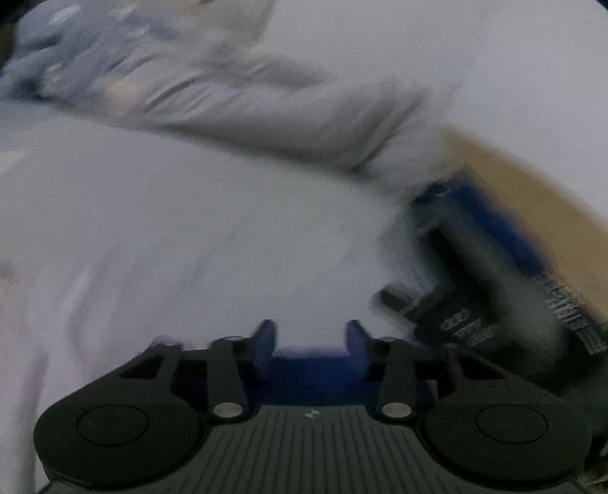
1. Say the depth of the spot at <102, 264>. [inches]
8.0 inches
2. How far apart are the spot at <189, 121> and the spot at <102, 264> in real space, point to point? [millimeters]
370 millimeters
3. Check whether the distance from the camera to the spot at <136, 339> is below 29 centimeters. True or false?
true
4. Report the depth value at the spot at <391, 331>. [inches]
13.3 inches
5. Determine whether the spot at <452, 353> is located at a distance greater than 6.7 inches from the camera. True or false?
false
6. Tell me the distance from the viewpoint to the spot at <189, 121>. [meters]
0.454 meters
